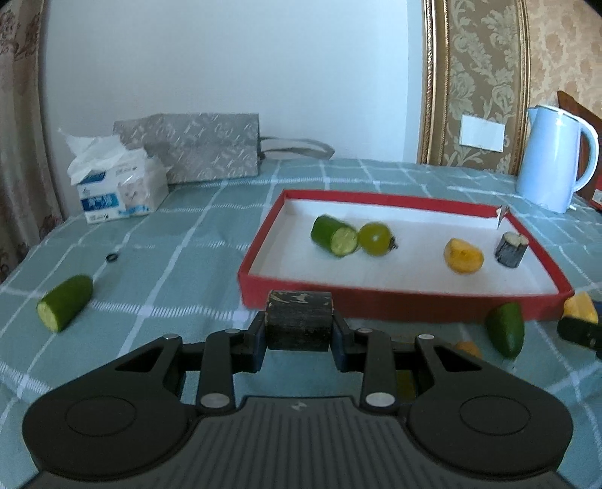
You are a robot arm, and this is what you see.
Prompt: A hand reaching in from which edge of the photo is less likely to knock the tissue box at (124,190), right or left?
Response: Right

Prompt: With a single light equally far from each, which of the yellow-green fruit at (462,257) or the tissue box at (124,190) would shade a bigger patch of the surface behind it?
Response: The tissue box

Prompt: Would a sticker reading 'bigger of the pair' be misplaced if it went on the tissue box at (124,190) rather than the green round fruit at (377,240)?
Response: No

